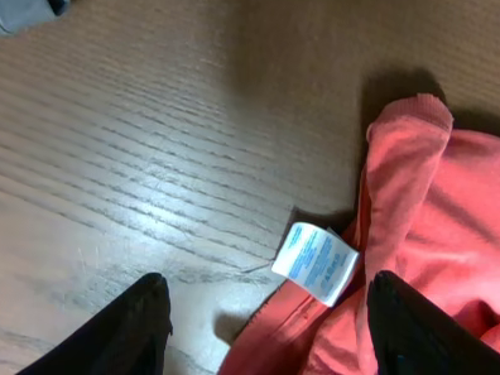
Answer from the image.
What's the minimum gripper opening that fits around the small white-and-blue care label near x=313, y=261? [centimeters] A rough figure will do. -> Maybe 4 centimeters.
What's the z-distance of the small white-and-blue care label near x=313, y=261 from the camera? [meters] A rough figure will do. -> It's roughly 0.20 meters from the lens.
